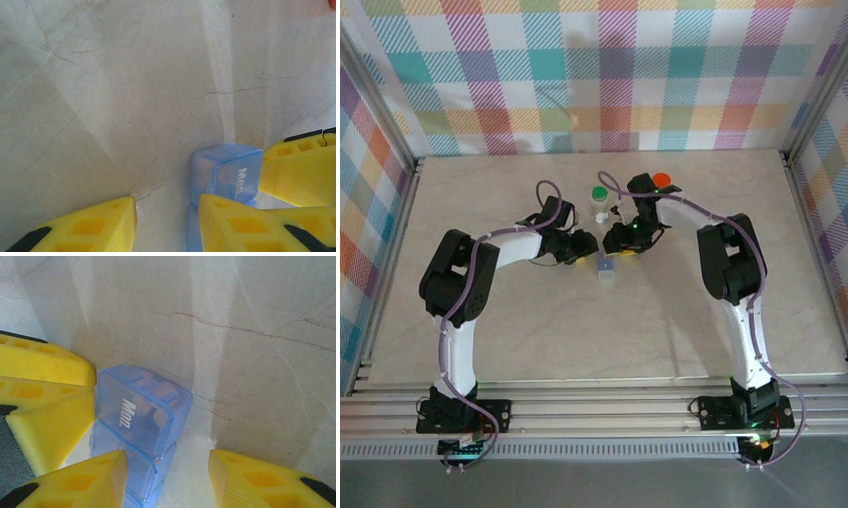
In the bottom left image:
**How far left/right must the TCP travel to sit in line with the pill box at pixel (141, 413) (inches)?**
0.4 in left

